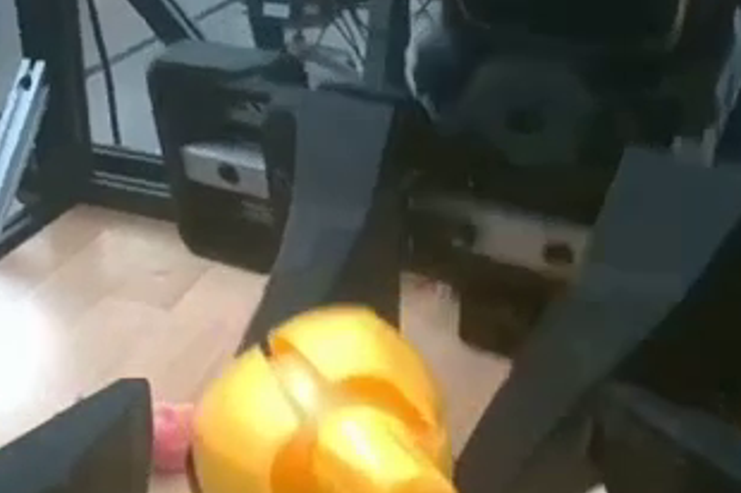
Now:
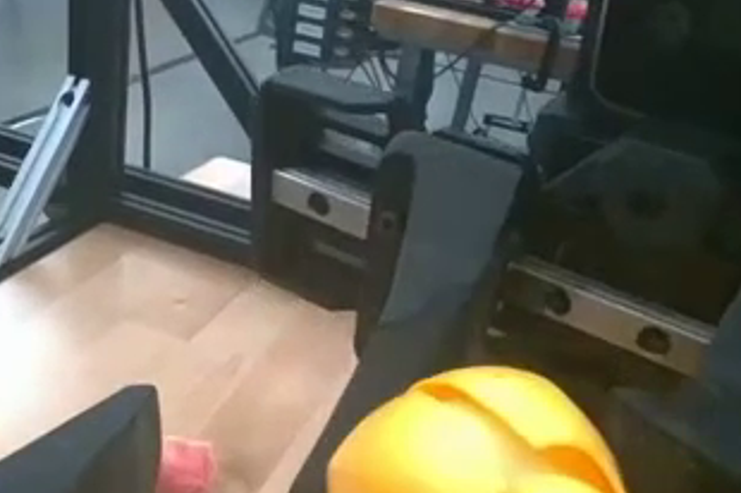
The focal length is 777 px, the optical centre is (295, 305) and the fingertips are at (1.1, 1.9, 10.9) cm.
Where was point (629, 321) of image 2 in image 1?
[534, 240]
